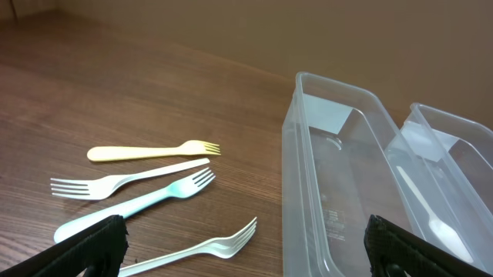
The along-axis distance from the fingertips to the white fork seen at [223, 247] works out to 10cm.
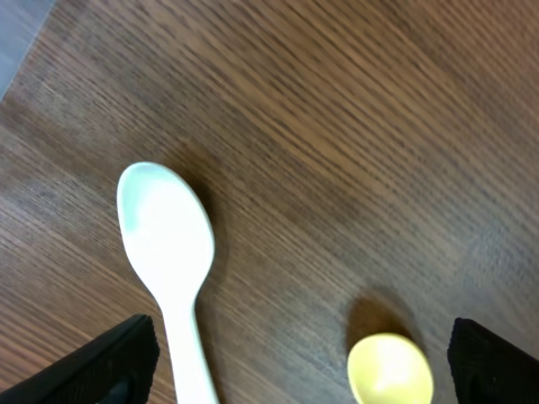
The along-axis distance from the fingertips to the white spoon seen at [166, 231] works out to 4cm.
